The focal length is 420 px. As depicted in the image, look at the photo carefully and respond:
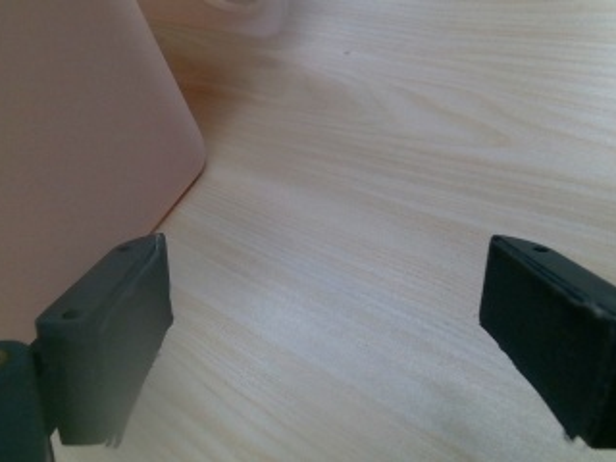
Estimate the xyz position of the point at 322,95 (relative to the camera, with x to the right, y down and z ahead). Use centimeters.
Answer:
(0.8, -7.9, 24.5)

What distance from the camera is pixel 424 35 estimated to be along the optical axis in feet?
0.83

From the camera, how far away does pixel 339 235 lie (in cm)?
19.3

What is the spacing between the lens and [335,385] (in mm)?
160

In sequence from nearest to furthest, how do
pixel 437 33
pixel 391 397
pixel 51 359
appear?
pixel 51 359 < pixel 391 397 < pixel 437 33

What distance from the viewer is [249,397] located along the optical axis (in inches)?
6.43

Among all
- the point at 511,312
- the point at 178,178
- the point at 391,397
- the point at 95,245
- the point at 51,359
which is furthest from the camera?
the point at 178,178

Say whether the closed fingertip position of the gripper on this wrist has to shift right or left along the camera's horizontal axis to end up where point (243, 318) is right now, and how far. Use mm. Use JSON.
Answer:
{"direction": "left", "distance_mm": 32}

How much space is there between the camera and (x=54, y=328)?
6.1 centimetres

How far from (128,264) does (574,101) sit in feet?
0.71

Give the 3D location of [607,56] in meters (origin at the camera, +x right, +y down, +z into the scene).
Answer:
(0.151, -0.088, 0.217)

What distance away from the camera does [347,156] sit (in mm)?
217

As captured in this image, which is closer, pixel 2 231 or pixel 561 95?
pixel 2 231

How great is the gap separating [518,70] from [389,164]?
0.09m

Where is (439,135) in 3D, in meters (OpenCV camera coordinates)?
(0.066, -0.048, 0.212)

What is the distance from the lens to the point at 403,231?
7.41 inches

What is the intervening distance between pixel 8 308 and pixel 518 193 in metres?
0.21

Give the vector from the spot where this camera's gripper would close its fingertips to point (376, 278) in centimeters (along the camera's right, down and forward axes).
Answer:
(2.5, 1.4, 6.6)

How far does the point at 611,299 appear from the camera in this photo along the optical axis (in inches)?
2.83

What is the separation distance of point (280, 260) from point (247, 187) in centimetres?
4.9

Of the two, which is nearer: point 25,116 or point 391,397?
point 25,116

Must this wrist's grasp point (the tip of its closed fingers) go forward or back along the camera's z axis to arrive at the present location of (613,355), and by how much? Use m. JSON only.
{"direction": "back", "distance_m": 0.046}

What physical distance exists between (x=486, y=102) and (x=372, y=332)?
0.13 metres

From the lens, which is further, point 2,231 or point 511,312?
point 2,231

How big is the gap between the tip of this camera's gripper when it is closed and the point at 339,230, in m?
0.08

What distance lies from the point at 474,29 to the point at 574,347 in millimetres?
228

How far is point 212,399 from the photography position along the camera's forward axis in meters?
0.17
